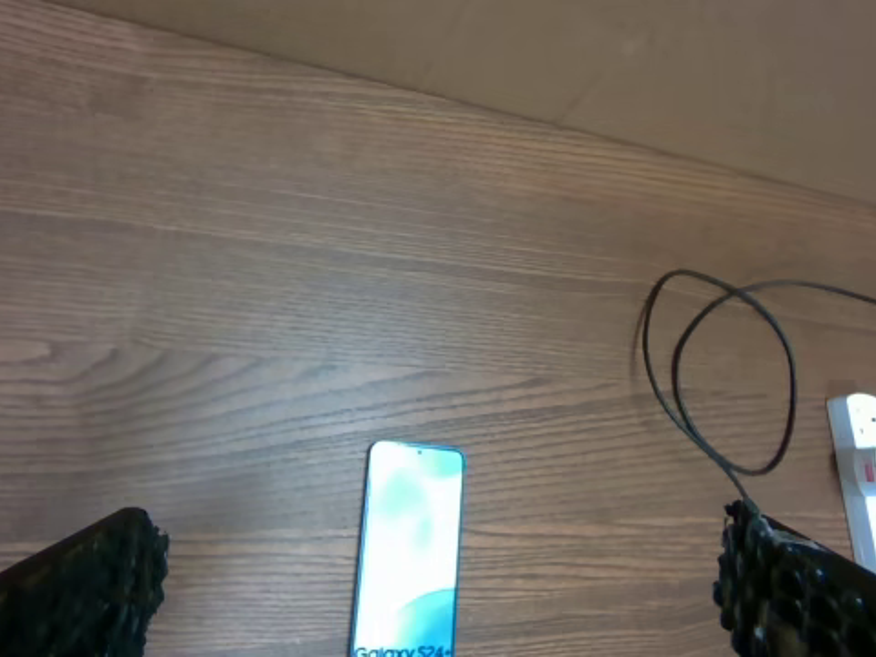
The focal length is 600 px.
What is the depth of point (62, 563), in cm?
7.3
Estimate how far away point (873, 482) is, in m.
0.580
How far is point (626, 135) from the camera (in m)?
0.615
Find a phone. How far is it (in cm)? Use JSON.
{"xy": [411, 526], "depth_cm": 43.6}
